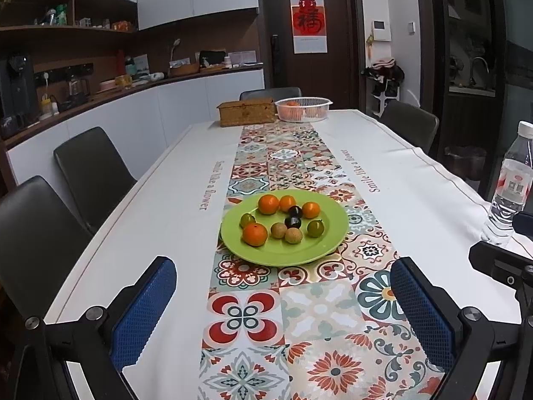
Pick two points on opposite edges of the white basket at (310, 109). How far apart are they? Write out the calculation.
Real size ≈ 23.0 cm
Edges: (277, 109), (327, 109)
Apparent size = 327 - 277 = 50 px
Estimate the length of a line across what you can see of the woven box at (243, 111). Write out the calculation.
Real size ≈ 24.9 cm
Edges: (220, 114), (274, 109)
Apparent size = √((274 - 220)² + (114 - 109)²) = 54 px
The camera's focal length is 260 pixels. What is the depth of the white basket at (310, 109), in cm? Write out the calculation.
Depth = focal length × real size / apparent size = 260 × 23.0 / 50 = 119.6 cm
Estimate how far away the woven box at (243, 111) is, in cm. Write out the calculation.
Depth = focal length × real size / apparent size = 260 × 24.9 / 54 = 119.9 cm
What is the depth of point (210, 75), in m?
1.916
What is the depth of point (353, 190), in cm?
56.7
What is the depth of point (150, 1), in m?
1.540
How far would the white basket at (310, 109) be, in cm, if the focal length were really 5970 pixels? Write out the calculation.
Depth = focal length × real size / apparent size = 5970 × 23.0 / 50 = 2746.2 cm
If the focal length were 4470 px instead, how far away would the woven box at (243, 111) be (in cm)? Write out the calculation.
Depth = focal length × real size / apparent size = 4470 × 24.9 / 54 = 2061.2 cm
